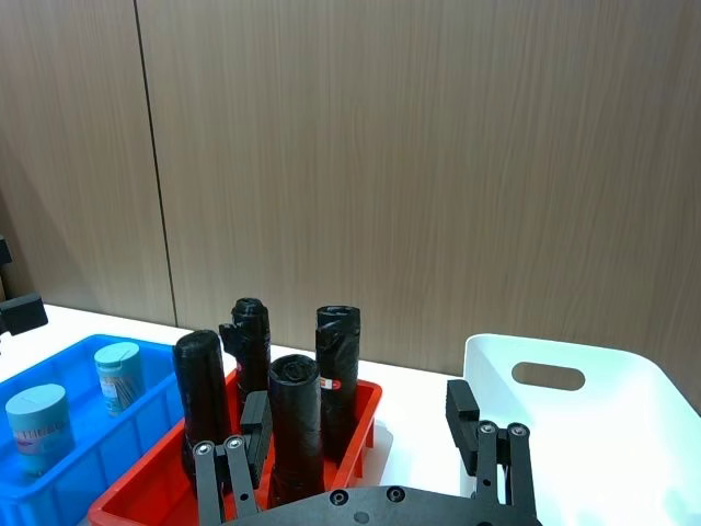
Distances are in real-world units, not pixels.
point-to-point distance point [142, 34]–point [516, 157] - 553 millimetres.
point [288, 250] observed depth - 656 millimetres.
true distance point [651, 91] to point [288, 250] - 489 millimetres.
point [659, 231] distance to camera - 497 millimetres.
